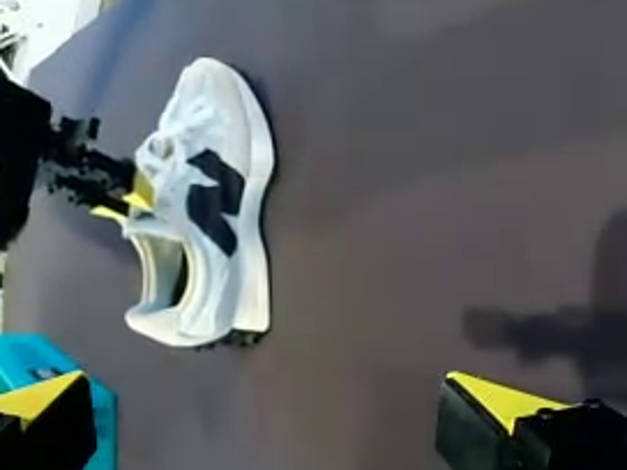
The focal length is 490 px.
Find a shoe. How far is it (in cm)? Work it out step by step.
Pixel: (208, 162)
Opposite edges: (193, 347), (202, 61)
Apparent size = √((202 - 193)² + (347 - 61)²) = 286 px
True size ≈ 27.2 cm
Distance = focal length × true size / apparent size = 490 × 27.2 / 286 = 46.6 cm
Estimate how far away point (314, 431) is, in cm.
39.1
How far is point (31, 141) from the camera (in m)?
0.302
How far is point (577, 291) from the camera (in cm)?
26.1
